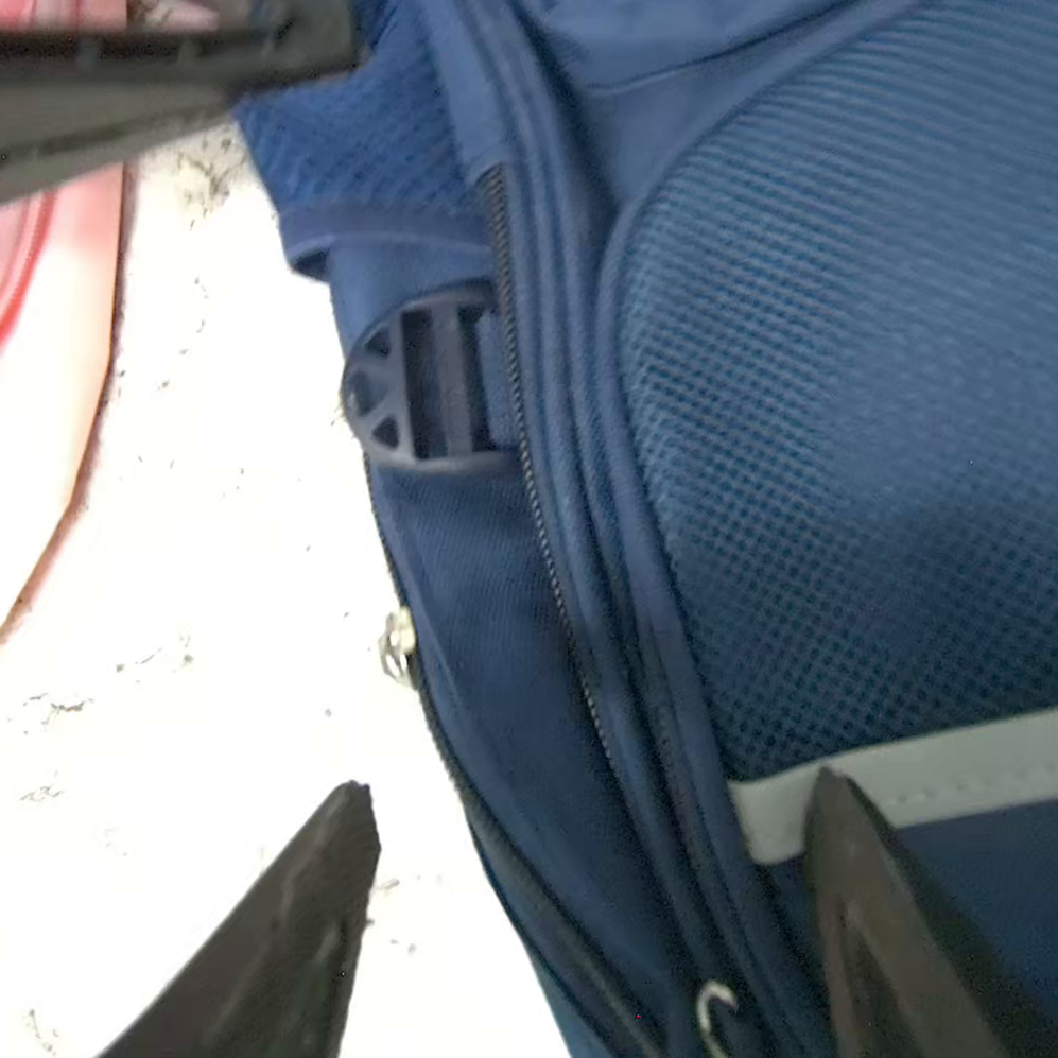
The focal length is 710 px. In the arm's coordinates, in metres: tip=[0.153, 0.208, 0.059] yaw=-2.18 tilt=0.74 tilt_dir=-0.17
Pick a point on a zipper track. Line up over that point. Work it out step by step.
Zipper track: at (560, 576)
Where the gripper would land: (646, 795)
Offset right in the picture ≈ -0.015 m
Offset up in the picture ≈ 0.031 m
Picture right, in the arm's axes = (cos(yaw), sin(yaw)) = (cos(-2.18), sin(-2.18)) = (-0.572, -0.820)
Picture up, in the arm's axes = (-sin(yaw), cos(yaw)) = (0.820, -0.572)
Move = offset right · picture right + offset up · picture up = -0.015 · (-0.572, -0.820) + 0.031 · (0.820, -0.572) = (0.034, -0.005) m
Target = tip + move = (0.153, 0.208) + (0.034, -0.005) = (0.187, 0.203) m
Length of the move = √(0.034² + (-0.005)²) = 0.034 m
Lined up to begin with (within 0.02 m)? 0.034 ≥ 0.02, so no
